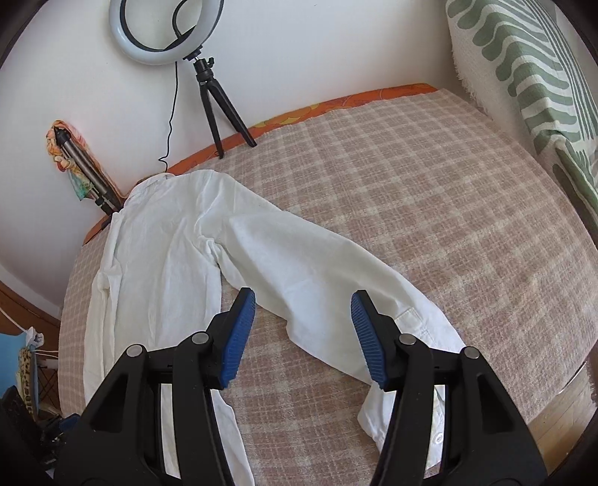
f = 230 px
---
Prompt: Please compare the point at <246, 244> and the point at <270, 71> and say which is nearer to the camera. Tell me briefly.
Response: Looks like the point at <246, 244>.

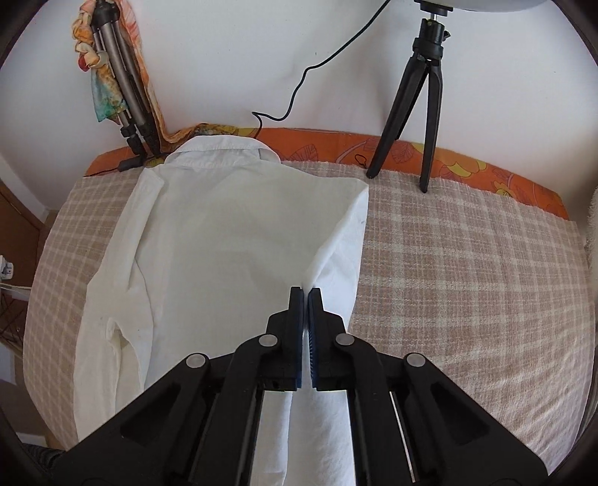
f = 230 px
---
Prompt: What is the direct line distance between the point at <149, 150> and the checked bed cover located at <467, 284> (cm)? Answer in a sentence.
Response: The distance is about 52.1 centimeters.

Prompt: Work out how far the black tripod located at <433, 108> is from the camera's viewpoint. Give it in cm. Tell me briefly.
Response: Somewhere near 18.2 centimeters.

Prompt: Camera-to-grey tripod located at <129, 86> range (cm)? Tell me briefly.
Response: Roughly 21.0 centimeters.

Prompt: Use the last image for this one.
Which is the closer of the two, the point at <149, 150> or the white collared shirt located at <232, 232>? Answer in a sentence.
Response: I'd say the white collared shirt located at <232, 232>.

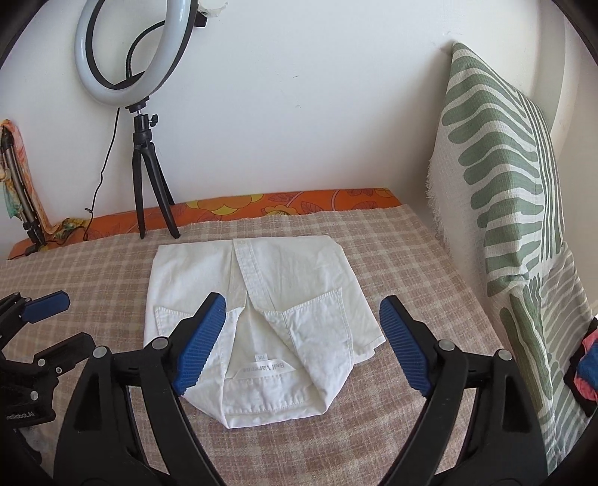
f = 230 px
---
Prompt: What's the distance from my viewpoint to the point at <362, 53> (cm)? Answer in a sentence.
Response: It's 29.8 centimeters away.

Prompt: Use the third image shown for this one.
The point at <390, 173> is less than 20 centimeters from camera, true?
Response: Nope

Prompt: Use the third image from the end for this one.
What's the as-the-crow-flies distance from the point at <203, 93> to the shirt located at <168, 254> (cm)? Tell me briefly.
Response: Estimated: 28.9 centimeters.

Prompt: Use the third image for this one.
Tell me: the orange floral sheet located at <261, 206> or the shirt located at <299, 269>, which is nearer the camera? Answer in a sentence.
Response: That would be the shirt.

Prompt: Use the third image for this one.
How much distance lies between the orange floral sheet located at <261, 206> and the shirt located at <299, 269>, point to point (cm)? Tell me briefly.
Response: Somewhere around 19.5 centimeters.

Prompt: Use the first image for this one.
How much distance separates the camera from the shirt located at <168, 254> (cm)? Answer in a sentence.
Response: Its depth is about 31.7 centimeters.

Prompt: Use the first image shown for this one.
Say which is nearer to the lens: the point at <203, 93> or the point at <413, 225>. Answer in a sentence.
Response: That would be the point at <413, 225>.

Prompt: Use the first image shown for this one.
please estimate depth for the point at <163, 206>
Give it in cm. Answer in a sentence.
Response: The point at <163, 206> sits about 40.5 centimeters away.

